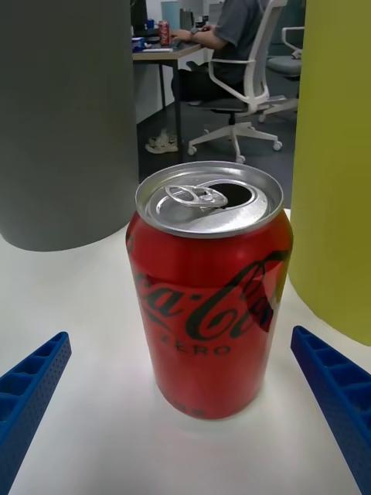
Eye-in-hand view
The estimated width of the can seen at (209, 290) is 5.9 centimetres.
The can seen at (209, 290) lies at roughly 9.9 centimetres from the camera.
